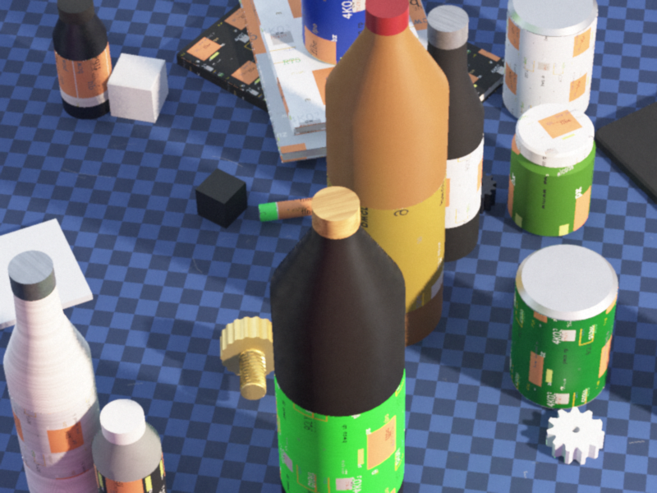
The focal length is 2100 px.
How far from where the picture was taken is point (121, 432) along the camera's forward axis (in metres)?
1.437

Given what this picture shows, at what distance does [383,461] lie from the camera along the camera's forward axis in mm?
1434

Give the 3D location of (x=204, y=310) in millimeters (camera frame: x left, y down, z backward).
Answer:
(98, 50, -1654)

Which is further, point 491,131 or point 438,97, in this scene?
point 491,131

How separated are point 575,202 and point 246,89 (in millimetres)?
317

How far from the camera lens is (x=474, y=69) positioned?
71.74 inches

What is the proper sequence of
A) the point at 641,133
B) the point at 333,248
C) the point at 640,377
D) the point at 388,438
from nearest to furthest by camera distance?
the point at 333,248 → the point at 388,438 → the point at 640,377 → the point at 641,133

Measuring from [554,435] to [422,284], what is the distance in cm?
15.1

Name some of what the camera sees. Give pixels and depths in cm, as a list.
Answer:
- cube [138,88]: 177.4 cm

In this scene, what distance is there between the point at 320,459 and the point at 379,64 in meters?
0.272

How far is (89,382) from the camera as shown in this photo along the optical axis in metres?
1.447

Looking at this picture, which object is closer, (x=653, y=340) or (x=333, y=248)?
(x=333, y=248)

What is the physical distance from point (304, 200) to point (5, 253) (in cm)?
24.5

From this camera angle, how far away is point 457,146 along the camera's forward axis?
1.591m

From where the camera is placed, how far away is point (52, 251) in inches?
66.58

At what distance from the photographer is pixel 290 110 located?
176.1 centimetres

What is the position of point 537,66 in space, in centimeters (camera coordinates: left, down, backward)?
(-17.3, -14.9, -173.5)

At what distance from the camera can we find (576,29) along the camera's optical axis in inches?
67.36
